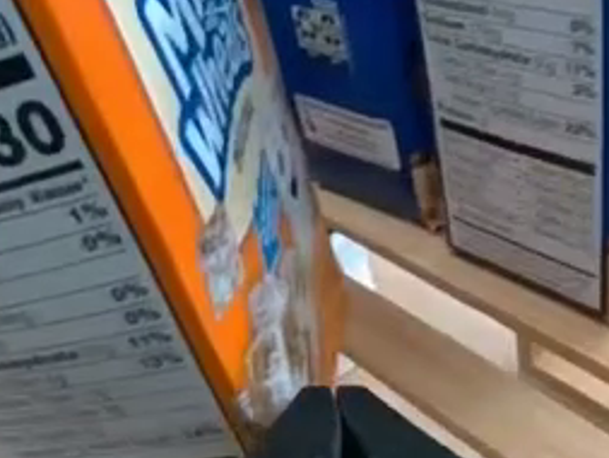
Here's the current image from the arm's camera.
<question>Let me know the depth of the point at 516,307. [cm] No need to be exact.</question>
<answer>It's roughly 16 cm from the lens.</answer>
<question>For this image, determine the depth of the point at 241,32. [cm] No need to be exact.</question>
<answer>Looks like 12 cm.</answer>
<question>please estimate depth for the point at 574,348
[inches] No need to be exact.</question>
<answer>Roughly 6 in.</answer>
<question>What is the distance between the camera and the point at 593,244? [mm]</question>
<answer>I'd say 143 mm.</answer>
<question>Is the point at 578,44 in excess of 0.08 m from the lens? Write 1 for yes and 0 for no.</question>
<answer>1</answer>
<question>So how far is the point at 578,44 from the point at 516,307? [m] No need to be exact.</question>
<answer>Around 0.06 m.</answer>
